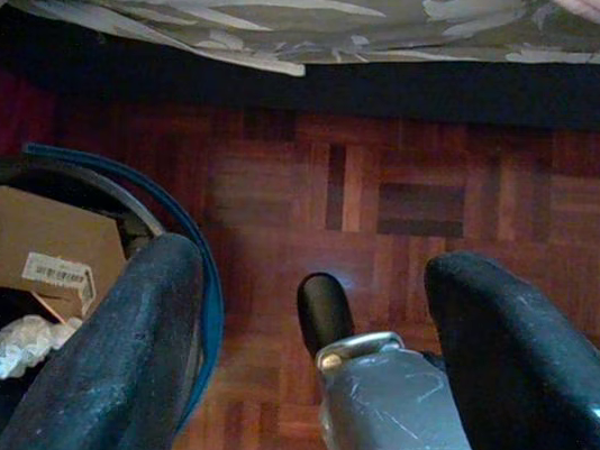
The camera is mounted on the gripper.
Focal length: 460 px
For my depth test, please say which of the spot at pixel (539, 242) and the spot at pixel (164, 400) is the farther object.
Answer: the spot at pixel (539, 242)
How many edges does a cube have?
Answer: Twelve edges
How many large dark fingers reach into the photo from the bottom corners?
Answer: Two
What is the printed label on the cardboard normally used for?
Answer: It is scanned or read to identify and track a package or product.
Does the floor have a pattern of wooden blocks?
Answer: Yes, it does
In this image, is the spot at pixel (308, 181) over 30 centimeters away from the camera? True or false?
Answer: true
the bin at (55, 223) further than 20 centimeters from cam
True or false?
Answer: true
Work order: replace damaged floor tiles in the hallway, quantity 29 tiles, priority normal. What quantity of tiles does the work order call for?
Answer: 29 tiles
